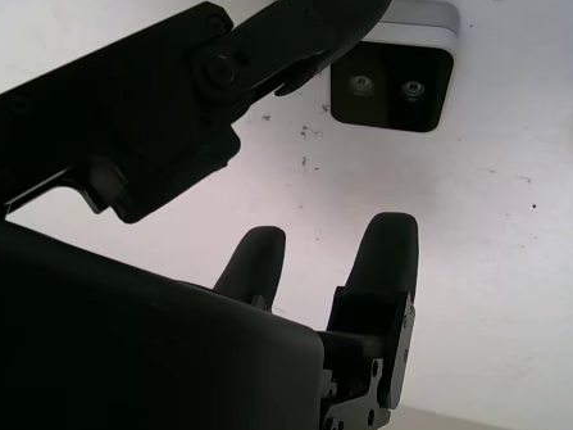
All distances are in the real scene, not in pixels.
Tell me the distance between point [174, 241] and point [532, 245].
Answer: around 9.3in
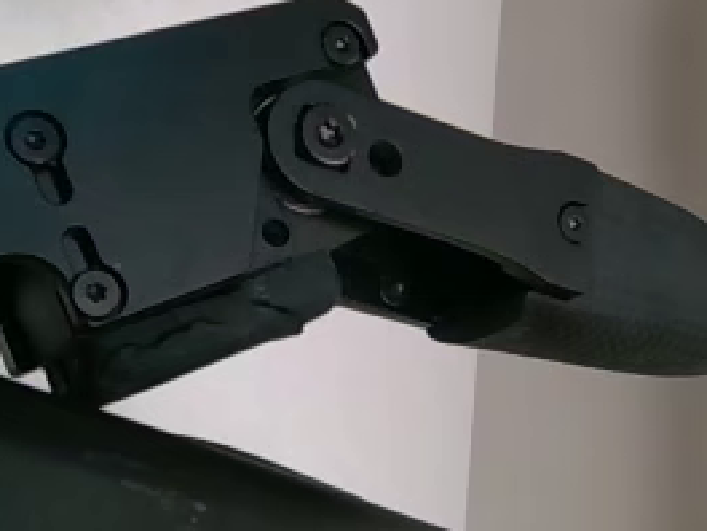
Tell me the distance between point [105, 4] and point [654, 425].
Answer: around 20.3in
